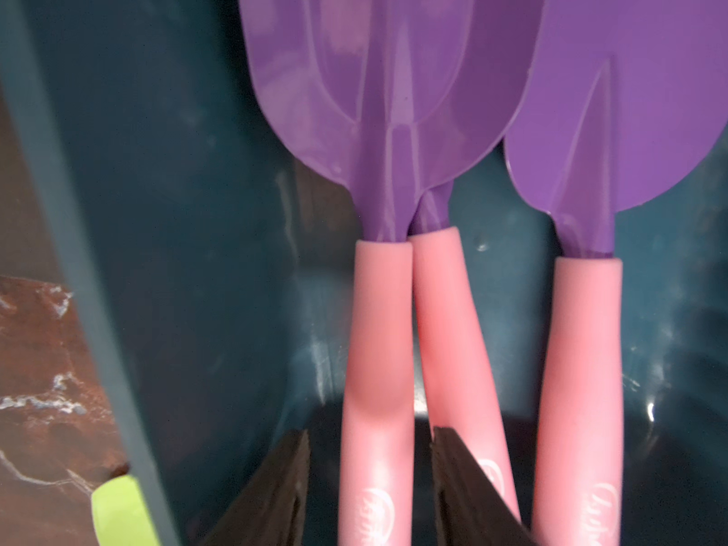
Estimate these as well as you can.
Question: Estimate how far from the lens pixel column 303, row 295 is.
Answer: It's about 0.110 m away.

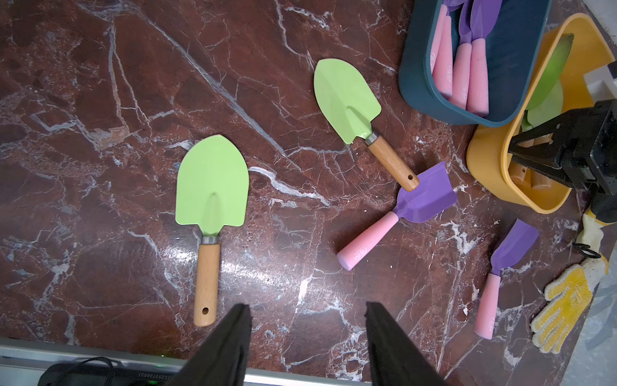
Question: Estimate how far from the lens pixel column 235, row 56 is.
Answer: It's about 0.240 m away.

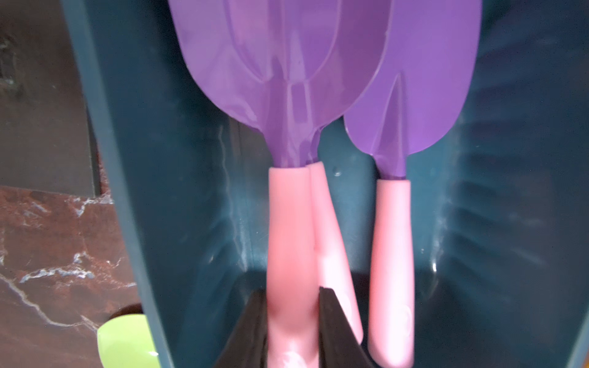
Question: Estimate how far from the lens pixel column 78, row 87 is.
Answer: It's about 0.116 m away.

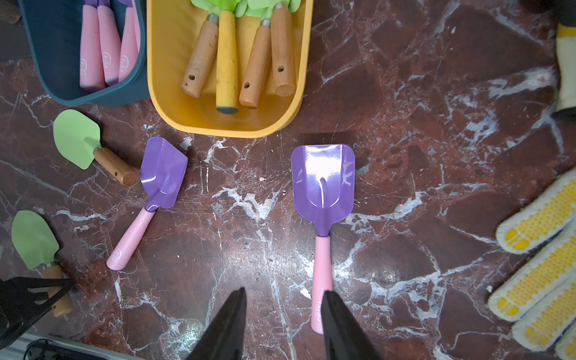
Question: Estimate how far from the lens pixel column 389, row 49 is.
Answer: It's about 0.222 m away.

